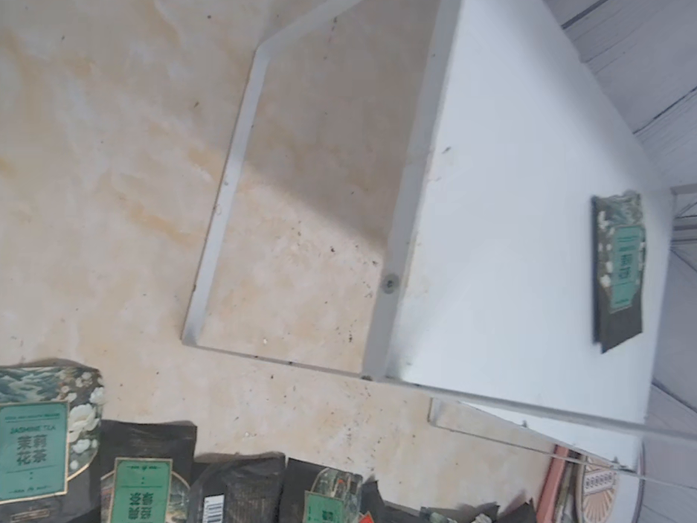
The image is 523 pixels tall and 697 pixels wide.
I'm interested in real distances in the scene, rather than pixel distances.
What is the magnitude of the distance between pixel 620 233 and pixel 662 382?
0.63 m

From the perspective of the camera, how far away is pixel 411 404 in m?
0.48

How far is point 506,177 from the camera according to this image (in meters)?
0.26

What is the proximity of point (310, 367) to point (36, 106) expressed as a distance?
251 mm

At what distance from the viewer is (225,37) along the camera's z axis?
0.34 m

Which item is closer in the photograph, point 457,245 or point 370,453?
point 457,245

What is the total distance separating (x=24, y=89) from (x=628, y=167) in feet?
1.21

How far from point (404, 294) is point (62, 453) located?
20.0 cm

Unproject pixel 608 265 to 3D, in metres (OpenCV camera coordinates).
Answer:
(0.144, 0.004, 0.339)

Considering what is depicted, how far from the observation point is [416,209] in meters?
0.22

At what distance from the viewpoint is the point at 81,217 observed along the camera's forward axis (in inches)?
10.27

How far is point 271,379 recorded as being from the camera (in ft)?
1.18

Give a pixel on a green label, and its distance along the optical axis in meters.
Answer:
[622, 264], 0.354 meters

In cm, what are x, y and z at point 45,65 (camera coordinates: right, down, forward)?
(-16.4, -10.1, 25.0)

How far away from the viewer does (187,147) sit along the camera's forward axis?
31.5 cm

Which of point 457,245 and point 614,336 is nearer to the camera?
point 457,245

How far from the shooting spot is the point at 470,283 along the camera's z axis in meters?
0.24

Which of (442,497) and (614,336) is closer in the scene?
(614,336)
